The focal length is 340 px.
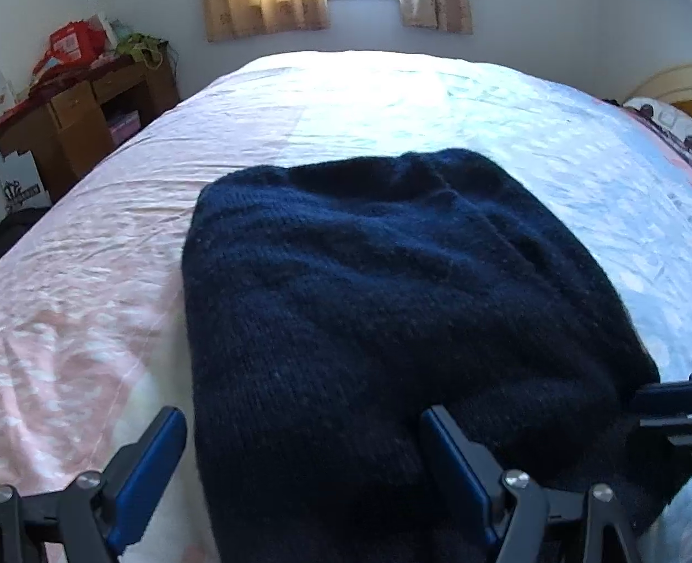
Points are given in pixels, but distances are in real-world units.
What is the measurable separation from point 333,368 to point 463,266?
76mm

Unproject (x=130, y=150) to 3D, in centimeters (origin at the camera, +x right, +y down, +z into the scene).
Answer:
(-31.2, -21.0, 40.4)

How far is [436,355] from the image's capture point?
0.371 ft

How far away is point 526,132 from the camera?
430 mm

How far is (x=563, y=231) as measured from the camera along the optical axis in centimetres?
17.1

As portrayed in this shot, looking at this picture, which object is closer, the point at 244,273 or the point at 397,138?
the point at 244,273

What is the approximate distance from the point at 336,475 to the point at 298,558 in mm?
29

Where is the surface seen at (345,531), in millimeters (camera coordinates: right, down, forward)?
(2, 73, 79)

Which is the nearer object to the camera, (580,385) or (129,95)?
(580,385)

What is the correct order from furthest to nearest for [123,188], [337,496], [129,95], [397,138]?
[129,95], [397,138], [123,188], [337,496]

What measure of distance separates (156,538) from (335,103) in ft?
1.79

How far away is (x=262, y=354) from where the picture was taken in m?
0.11

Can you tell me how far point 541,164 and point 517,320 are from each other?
33.0 centimetres

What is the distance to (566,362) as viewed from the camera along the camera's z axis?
0.368 ft

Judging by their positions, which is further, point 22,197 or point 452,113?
point 22,197

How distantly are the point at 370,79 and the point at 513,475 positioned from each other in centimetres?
72.1

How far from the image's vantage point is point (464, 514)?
0.223ft

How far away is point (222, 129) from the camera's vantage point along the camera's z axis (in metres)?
0.41

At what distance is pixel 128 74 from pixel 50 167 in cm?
68.1

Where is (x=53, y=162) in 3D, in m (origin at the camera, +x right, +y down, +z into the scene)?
(-1.279, -0.600, 1.027)

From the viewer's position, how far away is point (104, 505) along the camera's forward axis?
0.05 m

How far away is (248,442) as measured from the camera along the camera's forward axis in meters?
0.09

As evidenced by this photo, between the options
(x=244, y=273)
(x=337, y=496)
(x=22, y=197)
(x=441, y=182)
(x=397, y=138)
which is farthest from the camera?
(x=22, y=197)
